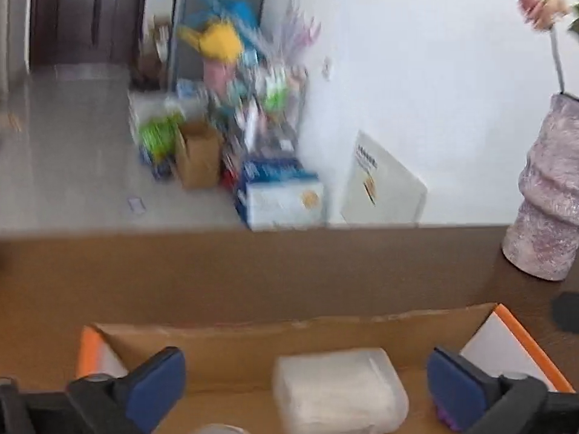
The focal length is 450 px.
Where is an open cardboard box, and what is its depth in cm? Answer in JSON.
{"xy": [230, 362], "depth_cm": 31.3}
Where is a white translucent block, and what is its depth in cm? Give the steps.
Position in the image: (340, 402)
Edges: (276, 403), (404, 388)
Size in the image = sqrt((404 - 276)**2 + (403 - 388)**2) = 129 px
Physical size ~ 9.2 cm
Distance = focal length * physical size / size in the image = 450 * 9.2 / 129 = 32.1 cm
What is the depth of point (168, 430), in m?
0.285
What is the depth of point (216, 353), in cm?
30.5
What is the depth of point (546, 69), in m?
0.790
